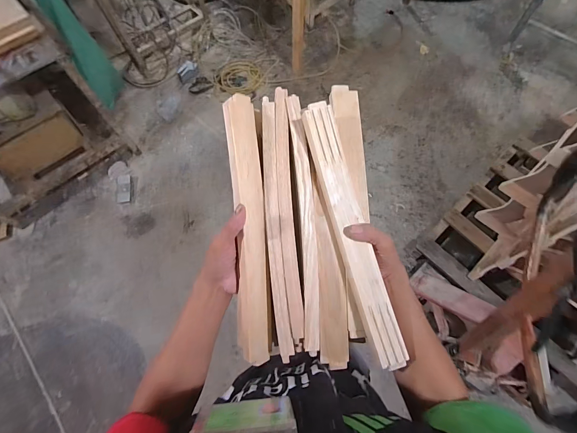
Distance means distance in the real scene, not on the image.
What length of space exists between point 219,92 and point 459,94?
170.6cm

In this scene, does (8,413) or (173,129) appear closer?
(8,413)

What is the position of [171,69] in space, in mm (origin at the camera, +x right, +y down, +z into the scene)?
(-881, -1104, 2192)

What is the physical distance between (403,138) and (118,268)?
6.091 ft

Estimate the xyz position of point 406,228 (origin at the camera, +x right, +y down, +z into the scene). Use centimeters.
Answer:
(65.8, 6.8, 162.7)

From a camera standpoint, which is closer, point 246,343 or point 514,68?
point 246,343

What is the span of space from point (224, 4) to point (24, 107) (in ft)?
5.52

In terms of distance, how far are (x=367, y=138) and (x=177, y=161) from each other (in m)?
1.23

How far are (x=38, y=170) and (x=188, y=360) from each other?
1.84m

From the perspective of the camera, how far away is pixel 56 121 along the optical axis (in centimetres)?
152.7

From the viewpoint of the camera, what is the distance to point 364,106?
2001mm

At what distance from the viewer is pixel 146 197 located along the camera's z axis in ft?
5.80

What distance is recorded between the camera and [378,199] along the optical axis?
5.448ft

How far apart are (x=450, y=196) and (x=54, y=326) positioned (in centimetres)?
223.6

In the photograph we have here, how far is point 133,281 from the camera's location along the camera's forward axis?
5.111 ft

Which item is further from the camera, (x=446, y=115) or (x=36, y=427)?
(x=446, y=115)

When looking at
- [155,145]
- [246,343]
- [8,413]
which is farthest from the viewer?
[155,145]

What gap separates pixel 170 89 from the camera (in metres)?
2.08

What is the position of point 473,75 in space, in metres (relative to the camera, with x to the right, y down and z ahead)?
(1.270, -0.969, 2.005)

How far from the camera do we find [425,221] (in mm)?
1641

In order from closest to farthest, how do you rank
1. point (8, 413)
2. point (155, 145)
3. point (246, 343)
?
1. point (246, 343)
2. point (8, 413)
3. point (155, 145)

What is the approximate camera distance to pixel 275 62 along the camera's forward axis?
86.18 inches

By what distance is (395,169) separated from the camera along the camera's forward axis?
179.0 cm
